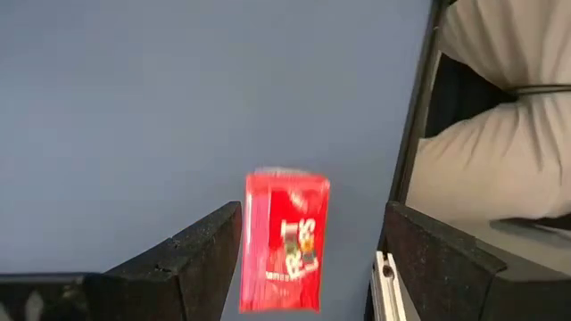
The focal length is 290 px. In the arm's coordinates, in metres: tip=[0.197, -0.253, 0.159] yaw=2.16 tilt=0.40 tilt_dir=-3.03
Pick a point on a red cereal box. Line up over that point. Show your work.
Red cereal box: at (286, 194)
Going straight down, the gripper lands at: (290, 198)
Error right in the image ≈ -0.002 m
Error up in the image ≈ 0.002 m
Image right, in the arm's axes = (cos(yaw), sin(yaw)) = (cos(2.16), sin(2.16)) = (-0.556, 0.831)
Image up, in the arm's axes = (-sin(yaw), cos(yaw)) = (-0.831, -0.556)
Move = error right · image right + error up · image up = -0.002 · (-0.556, 0.831) + 0.002 · (-0.831, -0.556) = (-0.001, -0.003) m
Goal = tip + move = (0.197, -0.253) + (-0.001, -0.003) = (0.196, -0.256) m
Distance to move = √((-0.001)² + (-0.003)²) = 0.003 m
Lined up to begin with (within 0.02 m)? 0.003 < 0.02, so yes
